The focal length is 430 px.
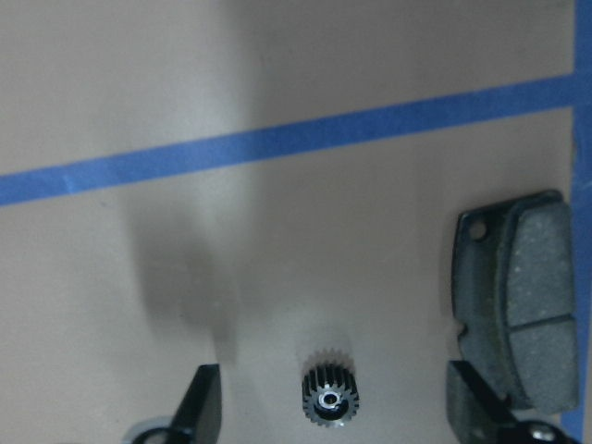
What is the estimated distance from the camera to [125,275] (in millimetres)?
154

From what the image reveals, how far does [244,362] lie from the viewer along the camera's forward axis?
168 millimetres

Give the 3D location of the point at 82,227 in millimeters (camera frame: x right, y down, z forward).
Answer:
(-75, 1, 148)

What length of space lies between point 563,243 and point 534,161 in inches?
1.15

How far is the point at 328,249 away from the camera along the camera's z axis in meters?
0.15

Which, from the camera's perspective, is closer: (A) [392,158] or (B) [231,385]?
(A) [392,158]

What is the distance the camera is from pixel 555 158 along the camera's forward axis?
0.14 meters

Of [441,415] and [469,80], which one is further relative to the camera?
[441,415]

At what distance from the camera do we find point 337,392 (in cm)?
16.3

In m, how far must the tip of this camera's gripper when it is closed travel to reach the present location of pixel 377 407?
0.03

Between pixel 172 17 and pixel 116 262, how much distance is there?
84 millimetres

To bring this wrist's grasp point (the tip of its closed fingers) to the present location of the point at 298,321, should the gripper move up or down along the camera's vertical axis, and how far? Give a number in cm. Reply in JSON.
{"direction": "up", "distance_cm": 2.0}

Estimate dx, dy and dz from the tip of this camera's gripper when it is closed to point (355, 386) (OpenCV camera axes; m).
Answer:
(0.010, 0.005, 0.006)

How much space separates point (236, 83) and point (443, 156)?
72 mm

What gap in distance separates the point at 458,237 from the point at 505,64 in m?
0.06

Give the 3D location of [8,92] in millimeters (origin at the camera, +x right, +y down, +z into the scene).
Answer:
(-91, -41, 134)

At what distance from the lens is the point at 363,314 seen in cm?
16.2

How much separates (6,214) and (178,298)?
64 mm

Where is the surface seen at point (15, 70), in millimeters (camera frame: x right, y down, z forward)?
(-87, -47, 132)

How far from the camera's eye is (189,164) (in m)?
0.14

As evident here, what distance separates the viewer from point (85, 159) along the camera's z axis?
141 mm

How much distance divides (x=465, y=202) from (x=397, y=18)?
0.211 feet

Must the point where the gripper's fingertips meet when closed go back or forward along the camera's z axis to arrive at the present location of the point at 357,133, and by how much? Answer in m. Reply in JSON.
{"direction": "back", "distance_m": 0.020}

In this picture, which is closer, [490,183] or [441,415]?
[490,183]

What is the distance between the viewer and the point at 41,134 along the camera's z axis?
13.8 centimetres
